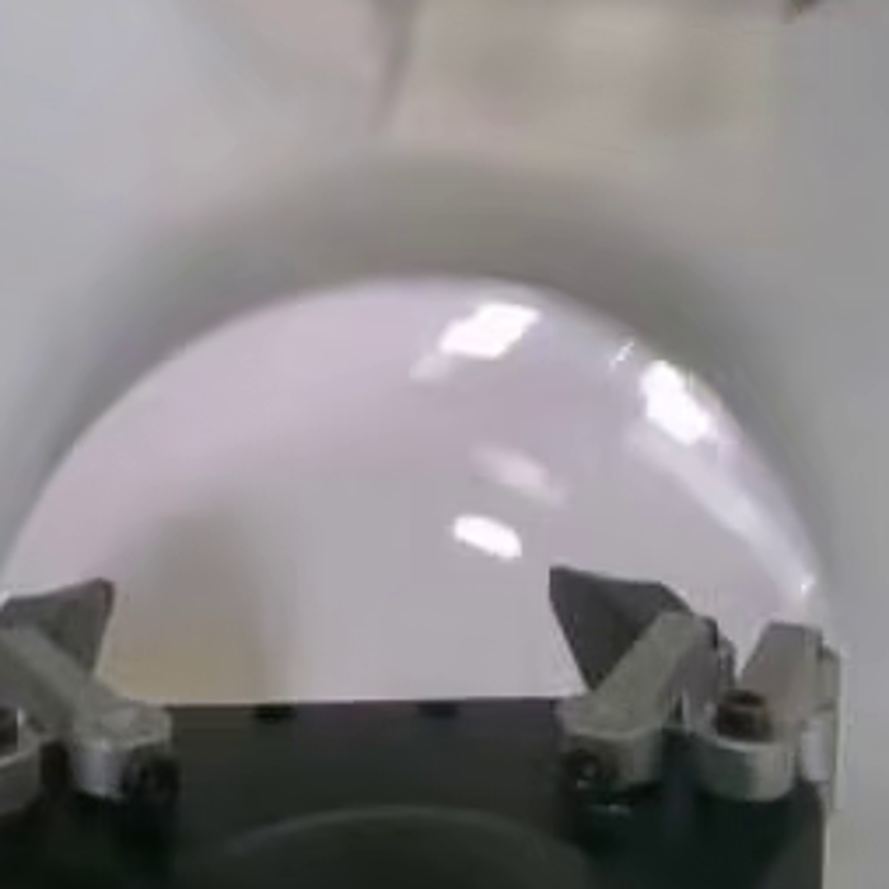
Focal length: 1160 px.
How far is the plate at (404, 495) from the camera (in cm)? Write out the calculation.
True span ≈ 26.7 cm
Opposite edges: (39, 495), (770, 486)
Span in the image = √((770 − 39)² + (495 − 486)²) = 731 px
Distance from the camera = focal length × true span / span in the image = 1160 × 26.7 / 731 = 42.4 cm
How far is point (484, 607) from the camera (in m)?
0.439
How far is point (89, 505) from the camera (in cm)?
41.4
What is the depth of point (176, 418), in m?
0.417
